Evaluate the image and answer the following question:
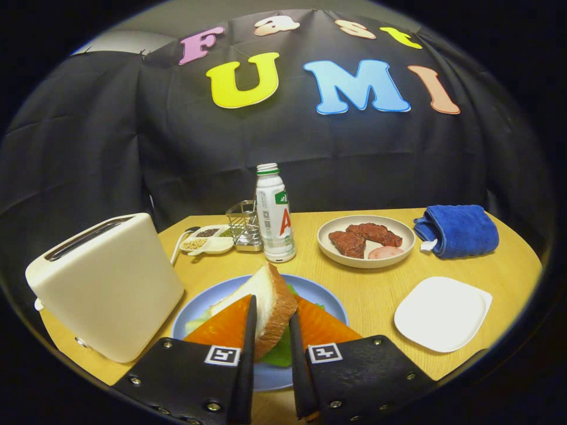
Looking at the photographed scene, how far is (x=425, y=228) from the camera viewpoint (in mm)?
360

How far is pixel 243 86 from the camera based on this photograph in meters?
0.595

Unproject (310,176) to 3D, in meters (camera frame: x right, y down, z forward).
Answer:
(0.094, -0.143, 0.659)

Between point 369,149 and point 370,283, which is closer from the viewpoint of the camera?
point 370,283

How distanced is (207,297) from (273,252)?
174 millimetres

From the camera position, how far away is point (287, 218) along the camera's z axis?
1.160ft

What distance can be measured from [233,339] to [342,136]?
673mm

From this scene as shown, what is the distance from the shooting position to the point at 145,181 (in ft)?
2.785

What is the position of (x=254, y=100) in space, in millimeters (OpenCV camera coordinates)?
(-100, -487, 608)

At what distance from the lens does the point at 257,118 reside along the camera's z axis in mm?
628

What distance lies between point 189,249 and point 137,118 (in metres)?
0.944

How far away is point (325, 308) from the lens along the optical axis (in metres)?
0.210

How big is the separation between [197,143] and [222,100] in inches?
9.23

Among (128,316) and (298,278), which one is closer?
(128,316)

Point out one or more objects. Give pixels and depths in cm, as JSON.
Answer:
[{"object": "round blue plate", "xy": [322, 298], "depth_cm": 22.5}]

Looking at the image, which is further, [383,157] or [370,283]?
[383,157]

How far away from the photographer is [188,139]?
702mm

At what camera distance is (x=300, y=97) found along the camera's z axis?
57.5 centimetres
